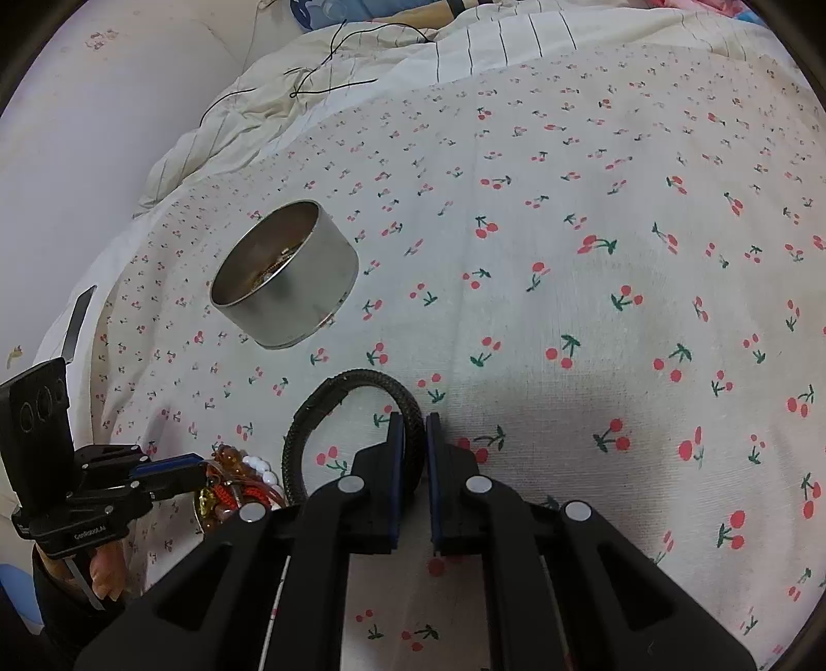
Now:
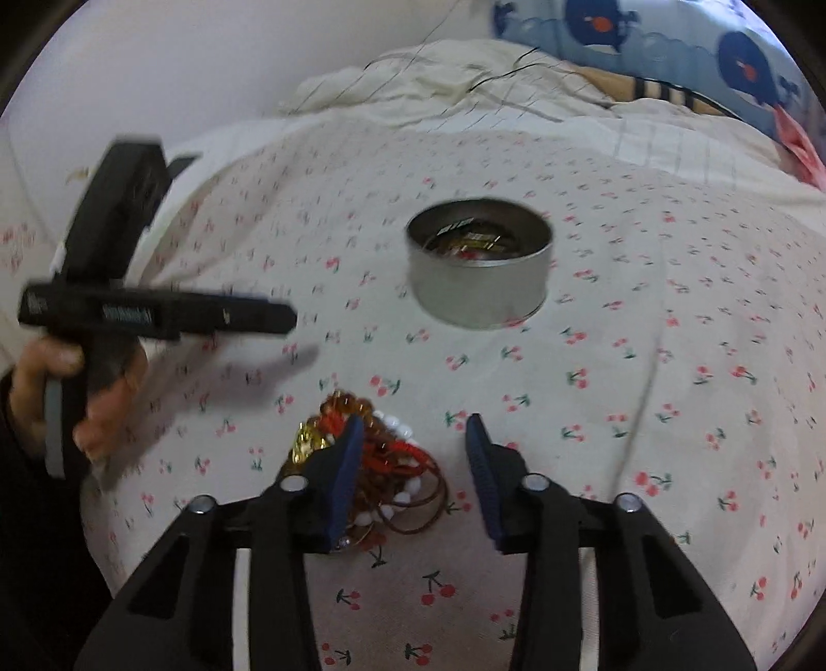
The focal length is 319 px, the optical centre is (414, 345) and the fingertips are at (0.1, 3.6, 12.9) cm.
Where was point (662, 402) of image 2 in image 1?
[479, 339]
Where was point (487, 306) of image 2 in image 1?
[293, 318]
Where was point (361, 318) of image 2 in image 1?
[221, 378]
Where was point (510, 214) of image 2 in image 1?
[294, 215]
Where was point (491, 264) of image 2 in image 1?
[265, 282]
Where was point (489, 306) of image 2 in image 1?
[296, 316]
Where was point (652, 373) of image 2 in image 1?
[460, 309]
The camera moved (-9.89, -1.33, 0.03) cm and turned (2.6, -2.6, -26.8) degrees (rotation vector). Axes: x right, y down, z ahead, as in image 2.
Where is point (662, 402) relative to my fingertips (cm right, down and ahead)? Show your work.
Same point in image 1: (479, 339)
Lens distortion: too large to triangulate
Estimated depth ≈ 12.4 cm
Right of the camera ≈ 12.6 cm
Down from the camera ≈ 2.9 cm
Offset = (right, down, depth) - fingertips = (12.6, 2.9, 12.4) - (0.1, 3.6, 12.9) = (12.5, -0.7, -0.5) cm
Would closing now pinch that exact spot? no
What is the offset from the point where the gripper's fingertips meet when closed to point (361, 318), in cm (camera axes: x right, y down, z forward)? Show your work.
Same point in image 1: (221, 378)
Lens distortion: too large to triangulate
Estimated depth ≈ 21.8 cm
Right of the camera = (x - centre x) · depth / focal length = (361 - 414) · 21.8 / 319 = -3.6 cm
Down from the camera = (y - centre y) · depth / focal length = (318 - 345) · 21.8 / 319 = -1.8 cm
Offset = (right, down, depth) - fingertips = (-3.6, -1.8, 21.8) - (0.1, 3.6, 12.9) = (-3.7, -5.4, 8.9) cm
Would closing now pinch that exact spot? no
